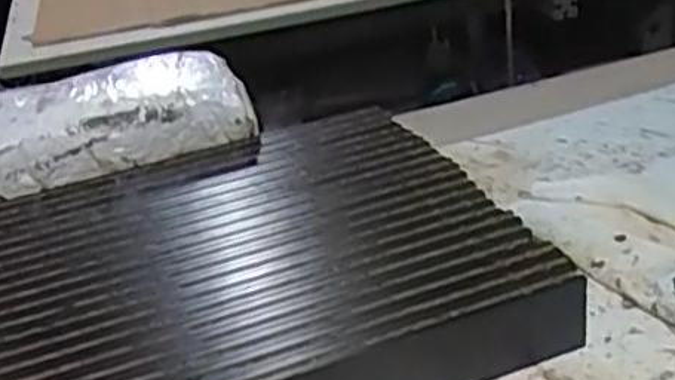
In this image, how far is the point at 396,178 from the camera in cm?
66.4

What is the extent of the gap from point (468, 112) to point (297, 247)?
353 millimetres

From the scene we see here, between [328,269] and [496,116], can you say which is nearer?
[328,269]

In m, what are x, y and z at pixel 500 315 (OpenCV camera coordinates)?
(0.093, 0.072, 0.502)

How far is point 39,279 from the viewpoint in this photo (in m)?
0.603

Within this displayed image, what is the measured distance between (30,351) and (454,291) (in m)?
0.253

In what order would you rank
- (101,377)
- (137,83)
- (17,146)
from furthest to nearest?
(137,83) > (17,146) > (101,377)

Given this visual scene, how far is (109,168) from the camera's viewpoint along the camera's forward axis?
0.733 m

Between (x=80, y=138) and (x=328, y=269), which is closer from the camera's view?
(x=328, y=269)

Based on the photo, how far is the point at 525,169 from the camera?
75.5cm

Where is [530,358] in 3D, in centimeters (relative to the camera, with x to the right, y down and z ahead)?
(11.4, 9.9, 51.9)

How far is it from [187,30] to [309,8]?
21.7 centimetres

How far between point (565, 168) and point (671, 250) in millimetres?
172

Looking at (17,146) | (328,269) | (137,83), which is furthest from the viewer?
(137,83)

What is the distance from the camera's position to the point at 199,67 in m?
0.809

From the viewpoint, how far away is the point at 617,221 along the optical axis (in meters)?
0.616

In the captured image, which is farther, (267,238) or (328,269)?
(267,238)

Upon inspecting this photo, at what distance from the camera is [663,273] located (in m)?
0.567

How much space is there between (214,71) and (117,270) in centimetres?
24.8

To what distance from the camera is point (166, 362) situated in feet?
1.632

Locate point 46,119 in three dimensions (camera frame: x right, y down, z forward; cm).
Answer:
(-23.8, -5.8, 73.2)

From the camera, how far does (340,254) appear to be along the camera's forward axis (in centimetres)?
58.4

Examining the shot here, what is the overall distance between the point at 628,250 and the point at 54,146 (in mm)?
448
